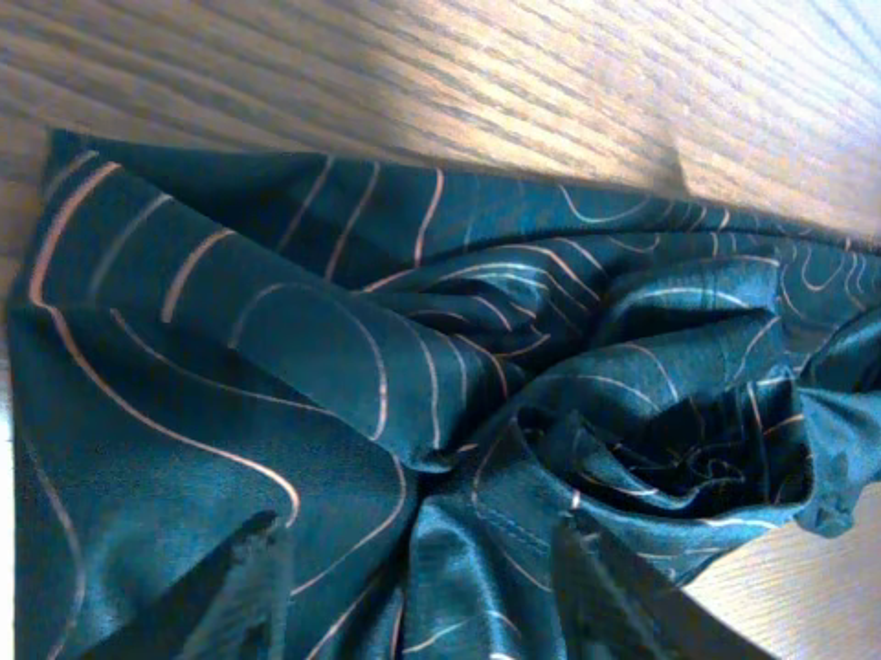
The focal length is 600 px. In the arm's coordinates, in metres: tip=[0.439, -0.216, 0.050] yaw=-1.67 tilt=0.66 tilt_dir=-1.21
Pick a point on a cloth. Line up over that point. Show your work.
Cloth: pixel (424, 358)
Where the gripper would land: (314, 459)
Gap right in the image ≈ 0.023 m
Gap up in the image ≈ 0.020 m
Image right, in the arm's axes = (cos(yaw), sin(yaw)) = (cos(-1.67), sin(-1.67)) = (-0.099, -0.995)
Image up, in the arm's axes = (-sin(yaw), cos(yaw)) = (0.995, -0.099)
Move = gap right × image right + gap up × image up = 0.023 × (-0.099, -0.995) + 0.020 × (0.995, -0.099) = (0.018, -0.025) m
New position = tip + move = (0.439, -0.216) + (0.018, -0.025) = (0.457, -0.241) m
Length of the move = √(0.018² + (-0.025)²) = 0.031 m
Lined up before moving (within 0.02 m)? 0.031 ≥ 0.02, so no
